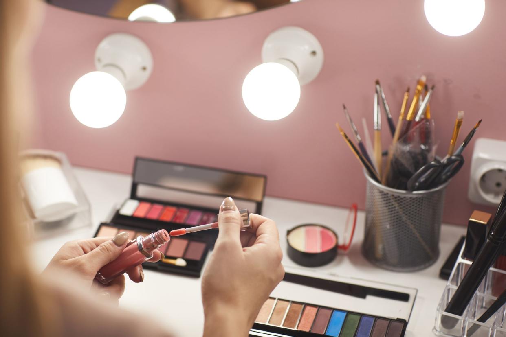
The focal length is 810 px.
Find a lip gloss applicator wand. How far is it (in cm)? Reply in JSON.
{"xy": [212, 225], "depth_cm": 72.5}
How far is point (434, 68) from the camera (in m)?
0.828
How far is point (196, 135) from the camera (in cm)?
94.9
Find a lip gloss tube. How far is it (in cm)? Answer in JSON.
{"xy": [133, 255], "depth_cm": 72.8}
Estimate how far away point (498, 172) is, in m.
0.838
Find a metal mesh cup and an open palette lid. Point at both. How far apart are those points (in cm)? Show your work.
Metal mesh cup: at (402, 226), depth ≈ 81.1 cm
Open palette lid: at (353, 297), depth ≈ 81.2 cm
Gap across the image ≈ 8.6 cm
Depth gap = 81.2 − 81.1 = 0.1 cm
Distance = √(gap across the image² + depth gap²) = √(8.6² + 0.1²) = 8.6 cm
